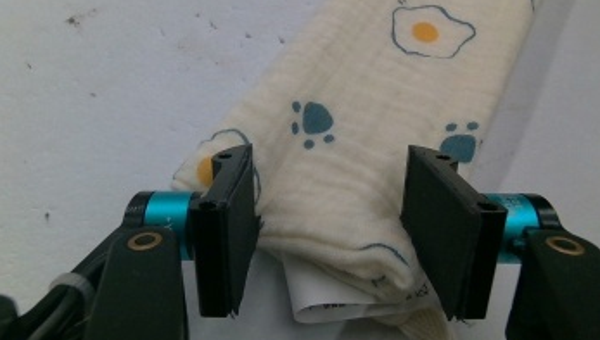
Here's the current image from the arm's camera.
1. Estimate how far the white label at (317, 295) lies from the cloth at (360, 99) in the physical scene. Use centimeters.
~7.1 cm.
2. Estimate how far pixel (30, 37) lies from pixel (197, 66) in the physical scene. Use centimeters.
~7.3 cm.
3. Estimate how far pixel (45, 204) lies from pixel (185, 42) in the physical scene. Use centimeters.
~8.0 cm.
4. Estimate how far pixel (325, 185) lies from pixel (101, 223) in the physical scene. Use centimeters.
~6.9 cm.
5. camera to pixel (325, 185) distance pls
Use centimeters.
~10.5 cm.
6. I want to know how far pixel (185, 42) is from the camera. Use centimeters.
~15.2 cm.
